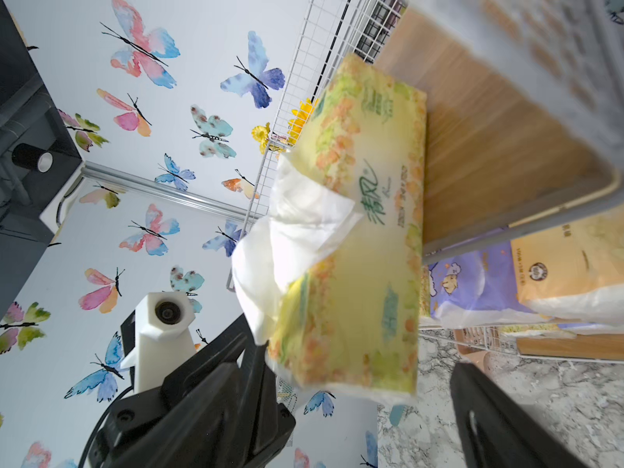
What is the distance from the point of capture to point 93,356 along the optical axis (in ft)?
2.201

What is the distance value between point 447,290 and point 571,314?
0.320 feet

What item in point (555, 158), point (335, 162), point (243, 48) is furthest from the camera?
point (243, 48)

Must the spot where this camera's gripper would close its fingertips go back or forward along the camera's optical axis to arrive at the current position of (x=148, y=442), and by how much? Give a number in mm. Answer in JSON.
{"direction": "back", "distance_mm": 31}

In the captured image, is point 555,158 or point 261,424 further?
point 261,424

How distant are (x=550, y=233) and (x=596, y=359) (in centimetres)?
33.0

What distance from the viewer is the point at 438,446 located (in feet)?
1.712

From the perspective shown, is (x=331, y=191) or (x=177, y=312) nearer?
(x=331, y=191)

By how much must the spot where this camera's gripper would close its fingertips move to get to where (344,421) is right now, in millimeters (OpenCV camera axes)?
(89, 465, 672)

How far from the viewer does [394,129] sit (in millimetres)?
106

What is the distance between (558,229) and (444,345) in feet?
1.660

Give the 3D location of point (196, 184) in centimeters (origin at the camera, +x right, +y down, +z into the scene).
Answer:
(-34.0, -13.9, 82.2)

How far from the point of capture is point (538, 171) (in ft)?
0.216

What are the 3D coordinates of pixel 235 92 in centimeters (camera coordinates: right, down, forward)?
(-15.7, -27.9, 56.9)

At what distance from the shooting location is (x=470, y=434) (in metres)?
0.080

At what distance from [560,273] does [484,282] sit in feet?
0.190

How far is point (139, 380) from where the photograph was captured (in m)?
0.177

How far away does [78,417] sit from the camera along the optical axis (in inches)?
24.39

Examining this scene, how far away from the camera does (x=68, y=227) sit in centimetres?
75.4

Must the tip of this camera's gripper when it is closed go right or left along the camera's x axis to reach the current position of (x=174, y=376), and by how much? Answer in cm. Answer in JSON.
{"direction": "left", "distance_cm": 8.8}

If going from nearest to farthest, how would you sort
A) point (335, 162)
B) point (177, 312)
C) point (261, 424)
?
1. point (335, 162)
2. point (261, 424)
3. point (177, 312)

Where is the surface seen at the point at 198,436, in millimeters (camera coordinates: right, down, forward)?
(-31, 52, 76)

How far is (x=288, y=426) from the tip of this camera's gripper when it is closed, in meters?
0.100

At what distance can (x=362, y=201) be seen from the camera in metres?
0.091

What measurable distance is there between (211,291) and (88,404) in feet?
1.076

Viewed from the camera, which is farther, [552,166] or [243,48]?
[243,48]

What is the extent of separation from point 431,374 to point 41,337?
2.925 ft
